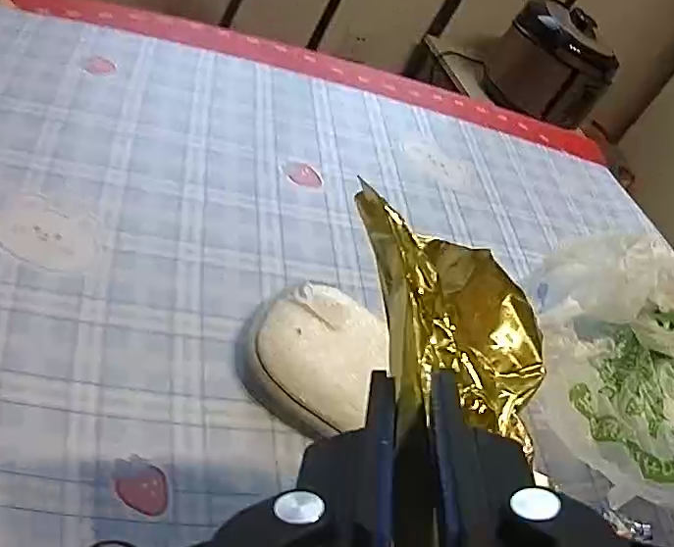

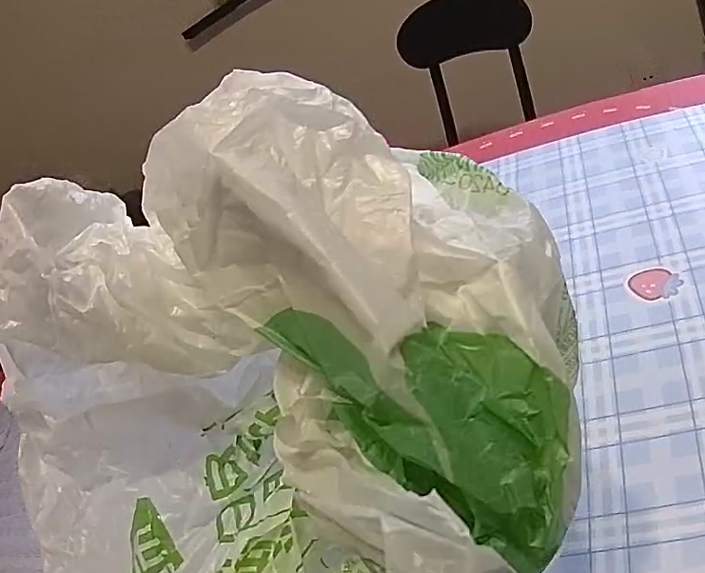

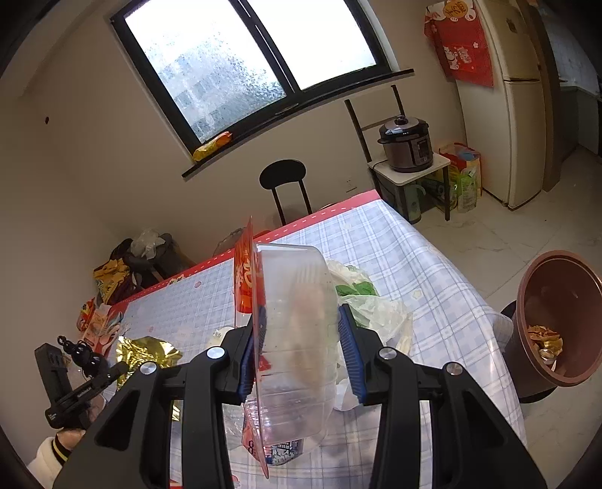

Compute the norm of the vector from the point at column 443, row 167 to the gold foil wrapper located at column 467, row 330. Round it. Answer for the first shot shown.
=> The distance is about 16 inches.
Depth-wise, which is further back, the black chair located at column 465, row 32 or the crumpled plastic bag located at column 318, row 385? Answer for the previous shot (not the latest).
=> Probably the black chair.
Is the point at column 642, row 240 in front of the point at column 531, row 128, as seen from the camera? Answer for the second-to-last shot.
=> yes
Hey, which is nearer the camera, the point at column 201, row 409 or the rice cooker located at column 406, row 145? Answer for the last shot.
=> Looks like the point at column 201, row 409.
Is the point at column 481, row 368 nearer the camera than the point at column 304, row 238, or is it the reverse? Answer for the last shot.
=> Going with the point at column 481, row 368.
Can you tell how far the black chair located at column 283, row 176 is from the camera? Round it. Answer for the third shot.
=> Looks like 41 inches.
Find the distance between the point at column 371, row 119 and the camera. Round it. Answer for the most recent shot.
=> Roughly 48 inches.
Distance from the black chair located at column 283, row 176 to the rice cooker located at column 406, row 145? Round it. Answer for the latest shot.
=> 25 inches
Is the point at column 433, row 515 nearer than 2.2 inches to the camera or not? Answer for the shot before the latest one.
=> no
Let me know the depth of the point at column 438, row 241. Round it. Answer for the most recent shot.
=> I'd say 48 inches.
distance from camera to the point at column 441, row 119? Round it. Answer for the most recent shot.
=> The point at column 441, row 119 sits about 48 inches away.
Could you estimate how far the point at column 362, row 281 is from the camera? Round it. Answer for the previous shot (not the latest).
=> About 4 inches from the camera.
